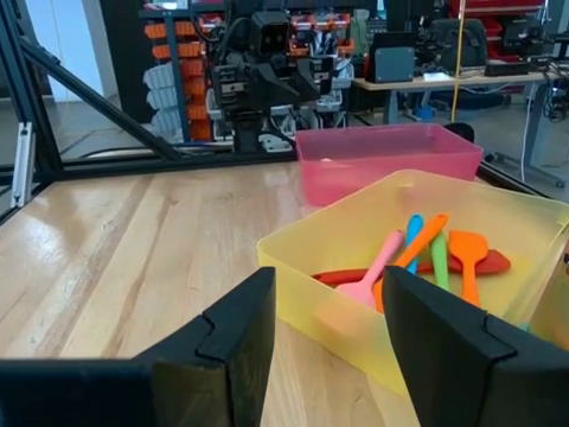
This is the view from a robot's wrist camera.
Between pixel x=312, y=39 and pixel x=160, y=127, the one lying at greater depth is pixel x=160, y=127.
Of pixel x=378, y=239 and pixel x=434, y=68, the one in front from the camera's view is pixel x=378, y=239.
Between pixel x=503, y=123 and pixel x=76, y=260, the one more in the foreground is pixel x=76, y=260.
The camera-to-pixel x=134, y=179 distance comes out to 0.7 meters.
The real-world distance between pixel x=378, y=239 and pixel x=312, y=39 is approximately 1.9 meters.
